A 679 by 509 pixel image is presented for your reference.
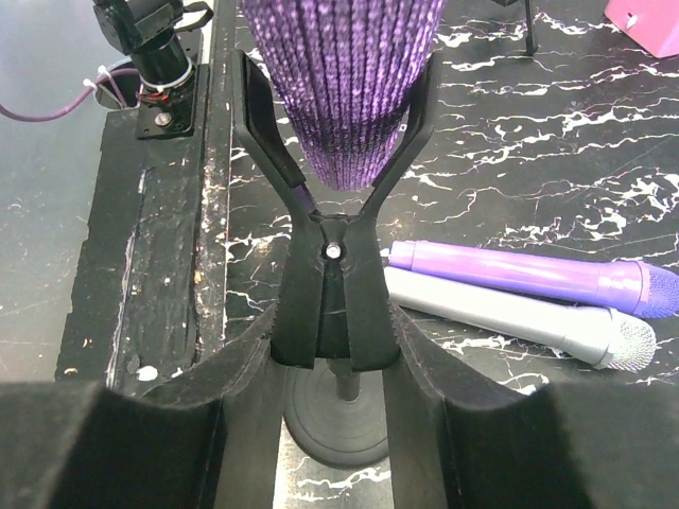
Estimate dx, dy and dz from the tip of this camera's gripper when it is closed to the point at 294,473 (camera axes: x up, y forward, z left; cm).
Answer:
(-14.8, 17.4, 3.4)

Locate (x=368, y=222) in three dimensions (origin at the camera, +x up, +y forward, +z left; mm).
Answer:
(11, 126, -9)

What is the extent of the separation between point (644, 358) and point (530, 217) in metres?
0.160

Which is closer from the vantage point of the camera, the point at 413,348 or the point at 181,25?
the point at 413,348

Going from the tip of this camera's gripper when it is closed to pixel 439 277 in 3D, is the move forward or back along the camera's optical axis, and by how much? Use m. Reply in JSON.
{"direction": "forward", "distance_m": 0.219}

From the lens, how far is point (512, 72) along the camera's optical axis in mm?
502

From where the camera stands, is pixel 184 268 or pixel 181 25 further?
pixel 181 25

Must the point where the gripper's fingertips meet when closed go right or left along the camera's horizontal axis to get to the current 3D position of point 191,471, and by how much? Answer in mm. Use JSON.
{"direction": "left", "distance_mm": 19}

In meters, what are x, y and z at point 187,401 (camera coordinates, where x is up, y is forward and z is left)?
(-0.023, 0.067, 0.025)

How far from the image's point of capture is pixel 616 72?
0.491 metres

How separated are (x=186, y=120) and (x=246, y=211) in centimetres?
15.9

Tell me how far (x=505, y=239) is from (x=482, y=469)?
14.95 inches

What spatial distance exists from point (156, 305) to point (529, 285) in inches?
13.46

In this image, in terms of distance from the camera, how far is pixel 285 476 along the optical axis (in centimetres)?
32.3

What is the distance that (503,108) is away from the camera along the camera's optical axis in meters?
0.478

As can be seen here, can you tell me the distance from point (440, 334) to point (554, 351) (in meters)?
0.095

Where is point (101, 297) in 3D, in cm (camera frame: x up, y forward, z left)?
(-3.8, 40.4, 23.4)

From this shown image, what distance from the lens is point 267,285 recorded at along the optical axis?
15.68 inches

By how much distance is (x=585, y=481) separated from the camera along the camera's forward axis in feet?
0.105

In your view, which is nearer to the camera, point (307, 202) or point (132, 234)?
point (307, 202)

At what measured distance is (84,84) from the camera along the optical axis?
53.6cm

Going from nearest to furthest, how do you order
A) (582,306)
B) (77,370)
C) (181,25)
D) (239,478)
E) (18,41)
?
(239,478), (582,306), (77,370), (181,25), (18,41)

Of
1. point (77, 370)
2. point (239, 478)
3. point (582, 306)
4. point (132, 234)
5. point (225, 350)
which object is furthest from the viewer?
point (132, 234)

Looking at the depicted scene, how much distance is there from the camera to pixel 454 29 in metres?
0.545

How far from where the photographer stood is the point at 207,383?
3.11 inches

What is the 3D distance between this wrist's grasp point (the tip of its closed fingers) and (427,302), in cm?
21.9

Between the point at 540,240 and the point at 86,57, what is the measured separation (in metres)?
0.633
